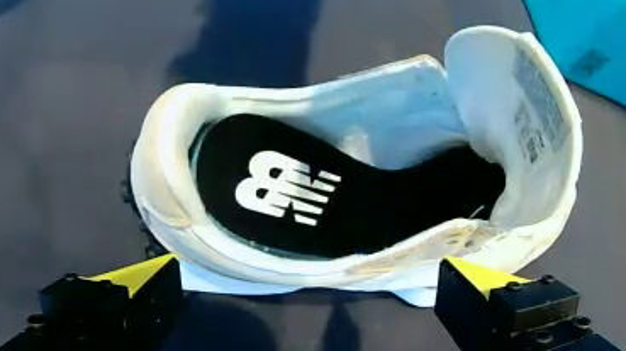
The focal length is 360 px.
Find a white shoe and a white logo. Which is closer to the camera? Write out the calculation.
White shoe: pixel (341, 182), depth ~ 17.4 cm
White logo: pixel (277, 185), depth ~ 15.3 cm
Compare the depths: 15.3 < 17.4
Closer to the camera: white logo
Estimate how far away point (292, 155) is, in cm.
16.3
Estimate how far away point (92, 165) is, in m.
0.206
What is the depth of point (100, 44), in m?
0.248
